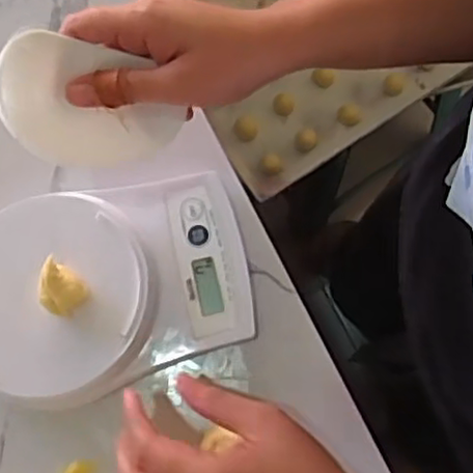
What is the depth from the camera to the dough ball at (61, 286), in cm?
42.9
